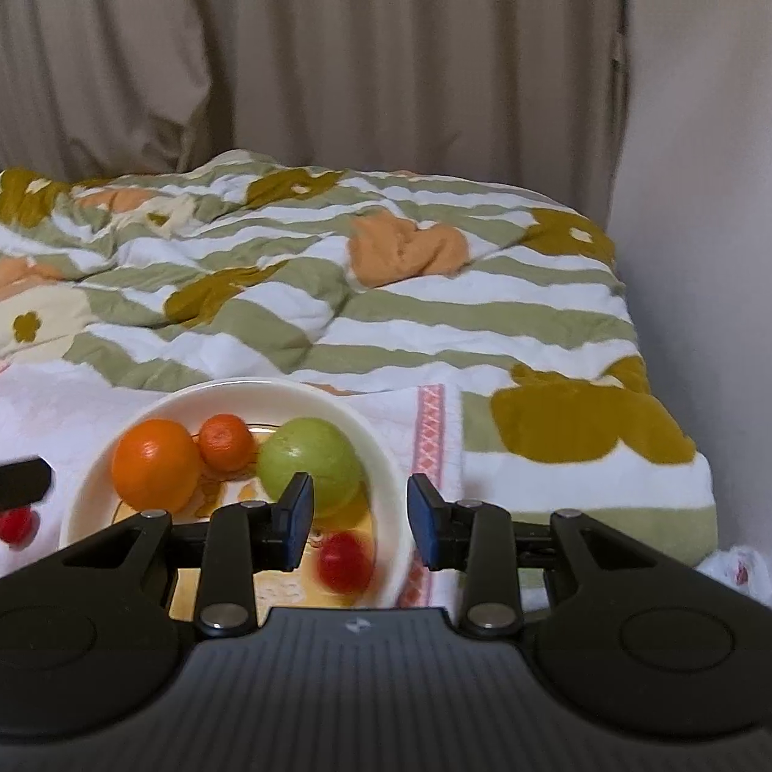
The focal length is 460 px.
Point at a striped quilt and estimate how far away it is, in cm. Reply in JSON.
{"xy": [171, 282], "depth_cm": 76.0}
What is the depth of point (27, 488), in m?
0.130
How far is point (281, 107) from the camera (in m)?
1.145
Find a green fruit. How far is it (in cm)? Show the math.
Position in the image: (314, 447)
Edges: (273, 433), (345, 504)
Size in pixels = sqrt((345 - 273)**2 + (504 - 433)**2) = 101 px
Physical size ~ 5.4 cm
Depth = focal length * physical size / size in pixels = 460 * 5.4 / 101 = 24.6 cm
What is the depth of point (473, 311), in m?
0.688
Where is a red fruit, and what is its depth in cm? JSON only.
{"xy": [344, 566], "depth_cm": 20.7}
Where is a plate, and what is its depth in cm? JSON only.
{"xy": [266, 404], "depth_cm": 29.3}
